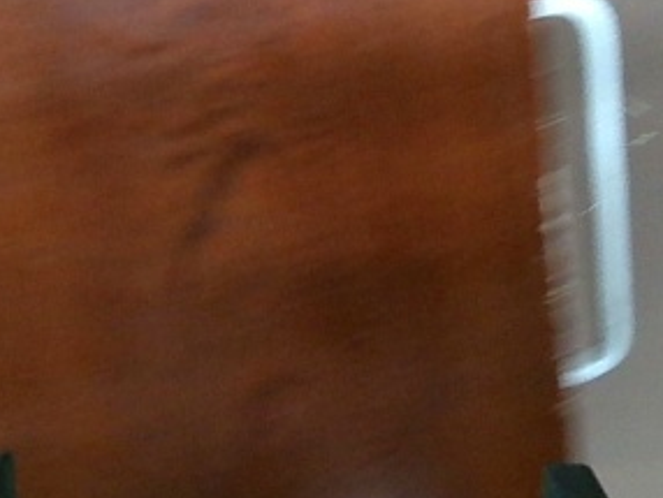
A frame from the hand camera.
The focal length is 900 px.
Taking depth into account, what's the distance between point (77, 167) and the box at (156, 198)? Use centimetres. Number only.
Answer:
2.8
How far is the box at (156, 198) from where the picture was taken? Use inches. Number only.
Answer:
11.8
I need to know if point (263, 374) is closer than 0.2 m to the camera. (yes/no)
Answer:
No.
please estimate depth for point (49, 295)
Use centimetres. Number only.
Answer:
31.3
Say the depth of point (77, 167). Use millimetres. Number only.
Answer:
296
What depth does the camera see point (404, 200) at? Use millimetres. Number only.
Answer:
300
